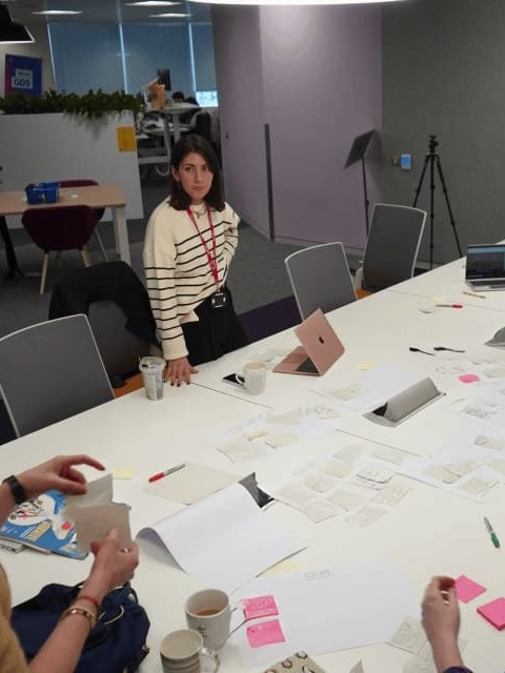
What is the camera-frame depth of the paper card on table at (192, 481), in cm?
210.5
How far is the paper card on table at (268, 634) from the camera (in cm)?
155.2
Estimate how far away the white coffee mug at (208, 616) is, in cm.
148.0
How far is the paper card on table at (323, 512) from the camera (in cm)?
198.1
